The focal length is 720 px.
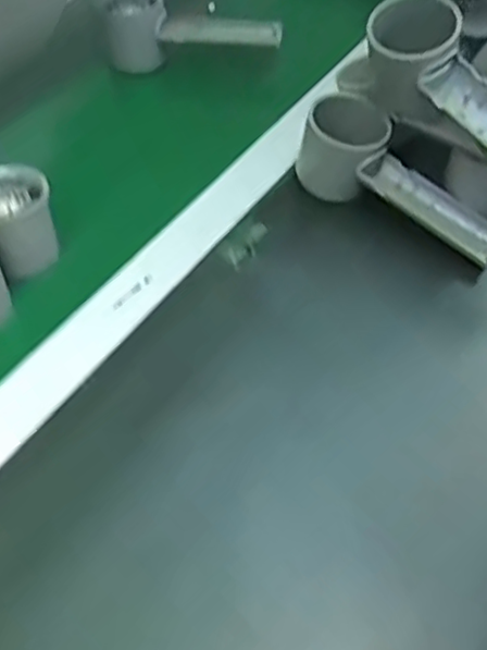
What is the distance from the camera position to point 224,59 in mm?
642

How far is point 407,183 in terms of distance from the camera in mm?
503

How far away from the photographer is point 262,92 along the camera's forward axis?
63.6cm

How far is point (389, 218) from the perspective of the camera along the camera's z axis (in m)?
0.491

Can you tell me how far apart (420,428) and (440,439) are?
0.018 meters

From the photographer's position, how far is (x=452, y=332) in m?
0.495

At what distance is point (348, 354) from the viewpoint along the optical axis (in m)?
0.558

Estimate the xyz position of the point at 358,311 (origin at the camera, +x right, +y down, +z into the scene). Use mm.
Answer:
(85, -10, 533)

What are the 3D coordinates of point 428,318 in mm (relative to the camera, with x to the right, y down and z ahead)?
(130, -4, 501)

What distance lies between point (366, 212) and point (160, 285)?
0.501 feet

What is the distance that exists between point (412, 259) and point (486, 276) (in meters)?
0.050

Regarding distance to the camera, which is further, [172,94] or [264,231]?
[172,94]

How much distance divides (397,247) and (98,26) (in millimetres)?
361

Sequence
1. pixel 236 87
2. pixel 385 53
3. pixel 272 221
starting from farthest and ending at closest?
pixel 236 87 > pixel 272 221 > pixel 385 53

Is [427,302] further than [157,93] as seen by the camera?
No

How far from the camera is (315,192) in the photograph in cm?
52.2

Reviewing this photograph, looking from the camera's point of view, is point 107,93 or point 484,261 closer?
point 484,261

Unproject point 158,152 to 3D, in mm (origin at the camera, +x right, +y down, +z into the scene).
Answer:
(-81, -163, 693)

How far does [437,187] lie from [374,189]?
46 millimetres

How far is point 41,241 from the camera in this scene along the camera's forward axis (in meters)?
0.486

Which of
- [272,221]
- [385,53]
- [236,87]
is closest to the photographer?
[385,53]

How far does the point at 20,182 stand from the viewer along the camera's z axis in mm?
473

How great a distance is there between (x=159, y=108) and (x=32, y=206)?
24.9cm
